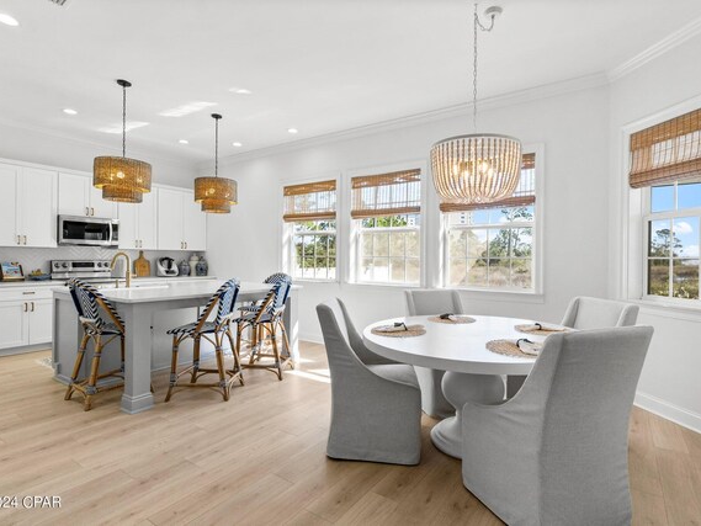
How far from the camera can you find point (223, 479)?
2.05 metres

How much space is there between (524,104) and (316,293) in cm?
334

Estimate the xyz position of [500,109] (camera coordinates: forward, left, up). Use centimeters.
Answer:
(386, -152, 155)

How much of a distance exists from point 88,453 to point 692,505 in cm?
317

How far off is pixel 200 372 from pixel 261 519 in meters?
2.28

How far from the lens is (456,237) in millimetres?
4253

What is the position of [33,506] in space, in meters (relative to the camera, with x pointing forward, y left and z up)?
(1.85, 1.44, -1.11)

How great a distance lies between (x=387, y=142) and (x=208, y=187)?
2113 mm

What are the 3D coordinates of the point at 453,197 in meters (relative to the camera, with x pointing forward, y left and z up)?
(2.43, -0.65, 0.41)

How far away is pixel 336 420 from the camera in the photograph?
7.26 feet

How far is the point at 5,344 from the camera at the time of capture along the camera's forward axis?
453 cm

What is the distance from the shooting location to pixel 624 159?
10.4 ft

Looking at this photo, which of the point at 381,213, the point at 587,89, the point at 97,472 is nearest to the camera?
the point at 97,472

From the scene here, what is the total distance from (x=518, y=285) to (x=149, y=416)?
339 centimetres

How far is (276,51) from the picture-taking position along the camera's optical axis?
10.2 feet

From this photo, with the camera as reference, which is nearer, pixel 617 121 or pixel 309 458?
pixel 309 458

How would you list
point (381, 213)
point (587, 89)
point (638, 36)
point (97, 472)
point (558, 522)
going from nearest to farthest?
point (558, 522), point (97, 472), point (638, 36), point (587, 89), point (381, 213)

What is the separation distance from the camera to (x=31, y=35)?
2.97 m

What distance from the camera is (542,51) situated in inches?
117

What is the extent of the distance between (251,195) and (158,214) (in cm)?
144

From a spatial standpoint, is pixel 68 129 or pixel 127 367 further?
pixel 68 129

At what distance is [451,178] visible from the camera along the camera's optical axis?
7.67 ft

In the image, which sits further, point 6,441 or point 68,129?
point 68,129
